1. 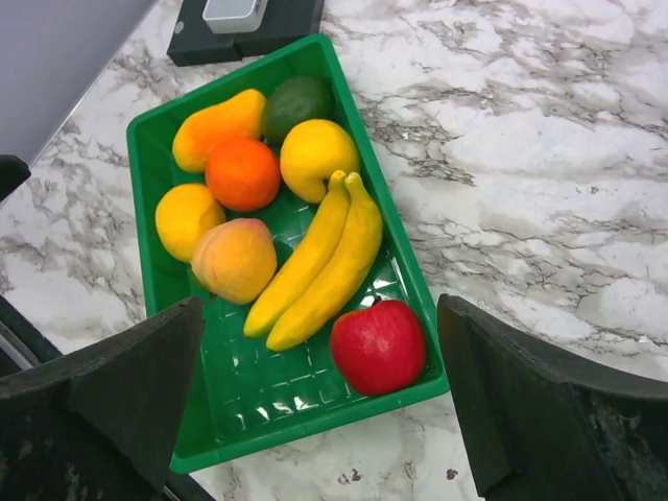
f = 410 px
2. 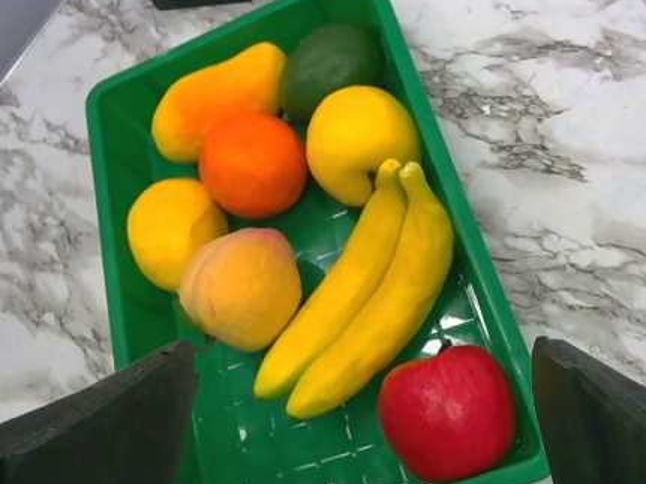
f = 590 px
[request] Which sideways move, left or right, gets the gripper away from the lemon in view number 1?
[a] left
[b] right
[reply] b
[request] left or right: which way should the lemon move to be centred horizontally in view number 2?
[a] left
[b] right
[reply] b
